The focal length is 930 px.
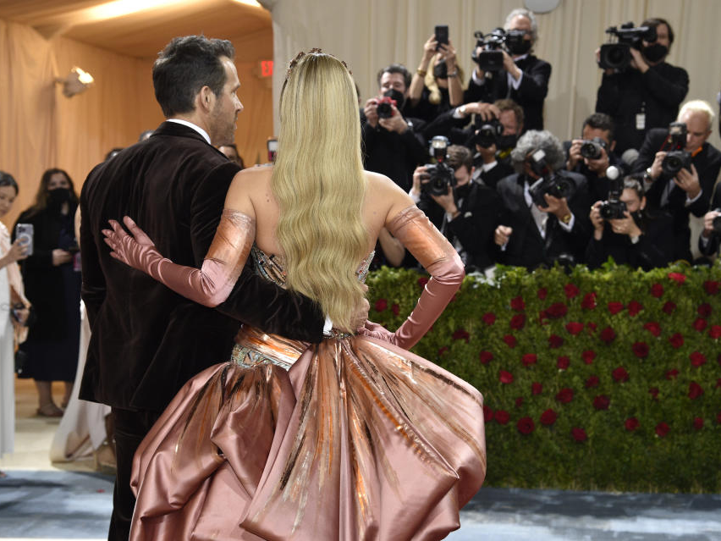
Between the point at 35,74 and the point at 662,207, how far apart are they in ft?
24.1

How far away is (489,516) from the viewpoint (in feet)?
14.7

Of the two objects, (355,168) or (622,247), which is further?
(622,247)

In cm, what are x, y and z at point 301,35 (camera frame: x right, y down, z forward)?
(-53, -211, 837)

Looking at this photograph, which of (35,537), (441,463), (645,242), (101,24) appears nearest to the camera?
(441,463)

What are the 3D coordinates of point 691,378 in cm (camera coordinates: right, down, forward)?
(171, 55, 480)

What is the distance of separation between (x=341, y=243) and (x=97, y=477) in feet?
11.3

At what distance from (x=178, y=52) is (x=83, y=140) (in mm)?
8908

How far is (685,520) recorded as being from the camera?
4.41 m

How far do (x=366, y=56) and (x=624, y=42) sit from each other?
286 cm

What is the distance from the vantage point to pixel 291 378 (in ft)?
8.28

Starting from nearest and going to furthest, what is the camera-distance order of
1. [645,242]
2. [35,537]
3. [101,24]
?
[35,537] → [645,242] → [101,24]

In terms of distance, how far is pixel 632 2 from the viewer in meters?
7.71

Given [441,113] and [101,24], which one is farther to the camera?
[101,24]

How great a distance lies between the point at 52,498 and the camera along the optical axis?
16.0ft

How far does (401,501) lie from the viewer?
230cm

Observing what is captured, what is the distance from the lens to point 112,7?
33.7 feet

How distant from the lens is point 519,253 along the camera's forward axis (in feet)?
17.6

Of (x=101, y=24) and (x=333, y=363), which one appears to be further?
(x=101, y=24)

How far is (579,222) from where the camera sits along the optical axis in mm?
5380

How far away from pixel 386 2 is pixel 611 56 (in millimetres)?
2800

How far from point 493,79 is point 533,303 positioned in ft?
6.53

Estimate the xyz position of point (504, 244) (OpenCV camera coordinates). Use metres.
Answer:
(0.83, -0.15, 5.35)
